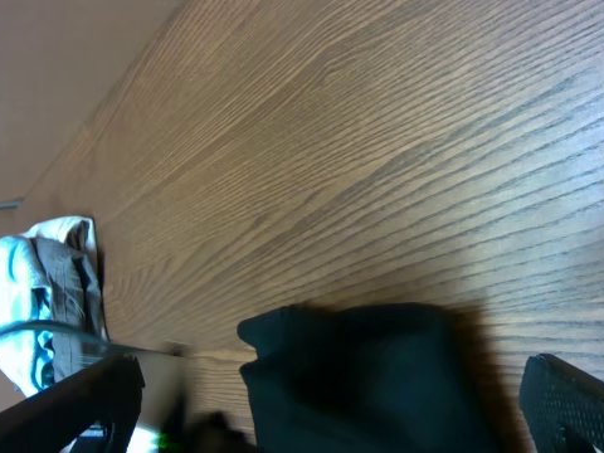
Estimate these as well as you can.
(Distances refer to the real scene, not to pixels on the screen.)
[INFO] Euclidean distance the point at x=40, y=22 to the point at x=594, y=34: 481 millimetres.
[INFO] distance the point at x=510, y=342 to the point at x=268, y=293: 220 millimetres.
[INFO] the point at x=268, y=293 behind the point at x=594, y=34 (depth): 195 millimetres.
